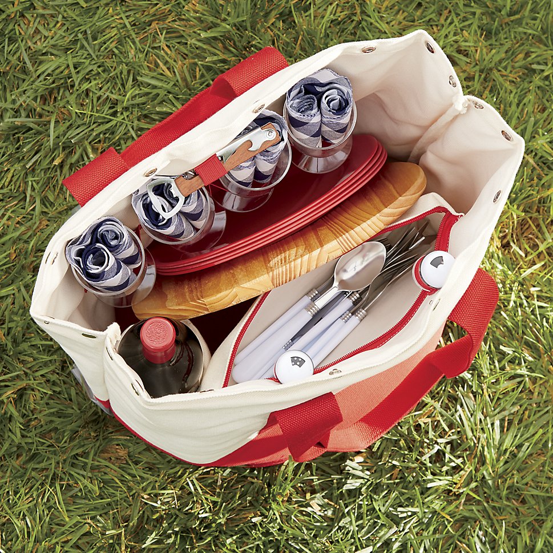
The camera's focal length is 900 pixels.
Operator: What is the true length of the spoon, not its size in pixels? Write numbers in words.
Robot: eighteen centimetres
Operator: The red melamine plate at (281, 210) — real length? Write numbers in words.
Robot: twenty-three centimetres
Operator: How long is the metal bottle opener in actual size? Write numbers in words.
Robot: twelve centimetres
